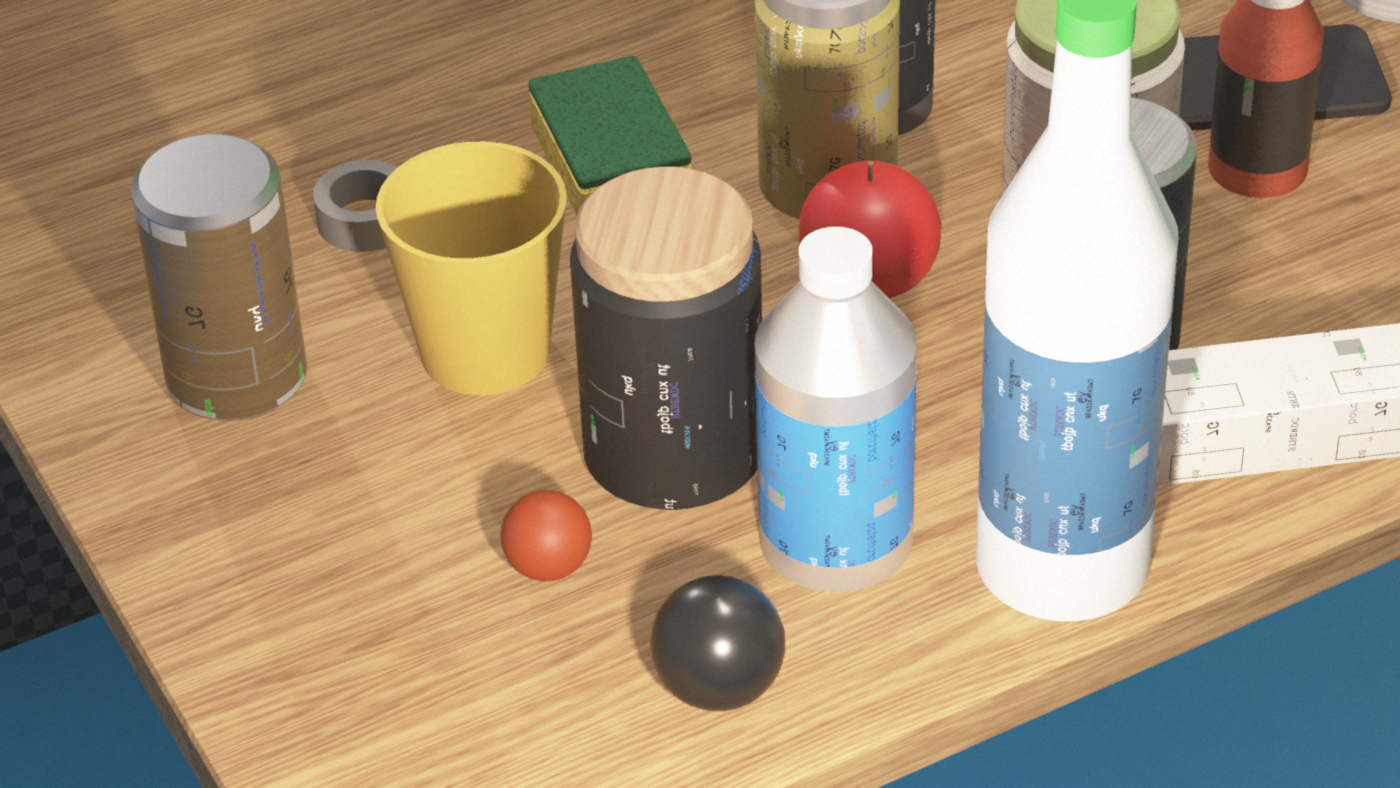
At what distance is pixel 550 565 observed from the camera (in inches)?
58.45

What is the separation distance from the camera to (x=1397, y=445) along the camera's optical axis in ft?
5.065

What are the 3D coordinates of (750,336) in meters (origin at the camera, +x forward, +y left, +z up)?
(1.488, -0.022, 0.025)

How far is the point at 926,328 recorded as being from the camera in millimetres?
1623

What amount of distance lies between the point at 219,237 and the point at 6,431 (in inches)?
6.58

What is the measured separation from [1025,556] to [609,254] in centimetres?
21.8

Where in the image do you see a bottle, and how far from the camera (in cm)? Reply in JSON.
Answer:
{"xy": [835, 422], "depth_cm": 142.9}

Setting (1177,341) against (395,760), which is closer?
(395,760)

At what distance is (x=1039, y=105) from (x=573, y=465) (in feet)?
0.920

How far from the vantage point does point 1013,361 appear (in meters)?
1.396

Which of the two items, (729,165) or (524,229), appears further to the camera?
(729,165)

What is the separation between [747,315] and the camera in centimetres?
147.8

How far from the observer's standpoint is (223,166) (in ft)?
5.025

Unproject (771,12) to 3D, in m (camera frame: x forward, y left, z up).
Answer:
(1.611, -0.033, 0.178)

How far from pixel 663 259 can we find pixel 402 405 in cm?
19.8

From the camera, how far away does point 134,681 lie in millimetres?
2620

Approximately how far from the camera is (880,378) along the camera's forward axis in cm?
142.3
